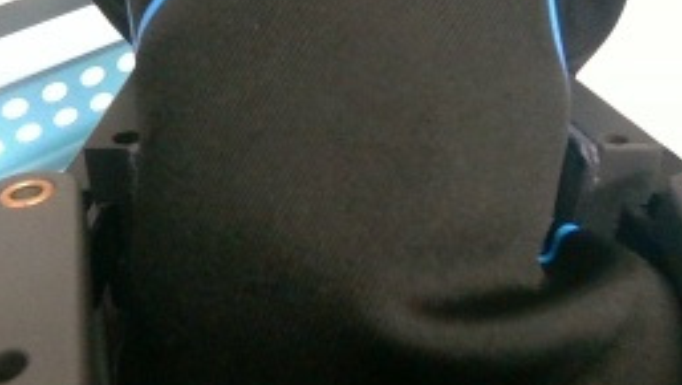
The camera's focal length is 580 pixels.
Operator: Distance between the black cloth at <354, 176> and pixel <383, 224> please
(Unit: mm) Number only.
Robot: 6
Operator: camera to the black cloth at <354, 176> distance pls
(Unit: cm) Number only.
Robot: 6
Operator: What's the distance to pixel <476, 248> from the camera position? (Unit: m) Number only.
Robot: 0.06
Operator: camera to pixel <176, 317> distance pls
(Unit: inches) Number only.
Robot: 3
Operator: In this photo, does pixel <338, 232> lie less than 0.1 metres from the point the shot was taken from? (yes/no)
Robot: yes
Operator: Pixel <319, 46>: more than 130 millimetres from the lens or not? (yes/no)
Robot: no
